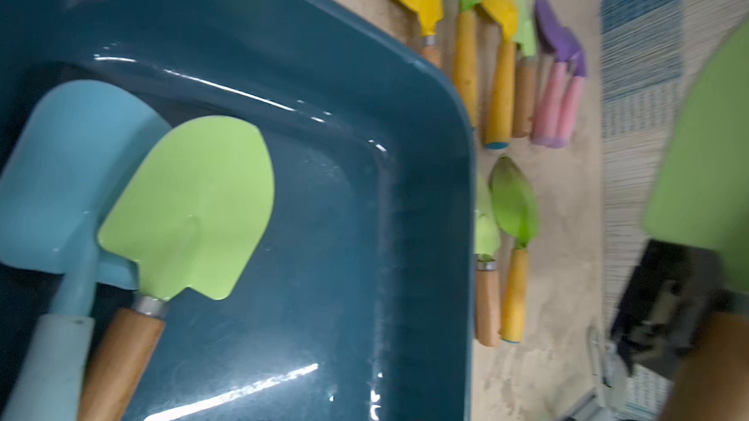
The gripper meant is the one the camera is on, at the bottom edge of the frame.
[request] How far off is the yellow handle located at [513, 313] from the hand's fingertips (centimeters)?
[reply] I estimate 29.6 cm.
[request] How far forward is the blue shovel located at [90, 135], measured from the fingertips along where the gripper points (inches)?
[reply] The blue shovel located at [90, 135] is 2.5 in ahead.
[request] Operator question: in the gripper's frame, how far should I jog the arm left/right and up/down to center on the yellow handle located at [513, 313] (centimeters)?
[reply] The alignment correction needed for the yellow handle located at [513, 313] in the gripper's own frame is 18.9 cm to the right and 11.8 cm down.
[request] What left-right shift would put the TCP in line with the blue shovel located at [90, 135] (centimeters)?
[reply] From here, 10.4 cm to the left.
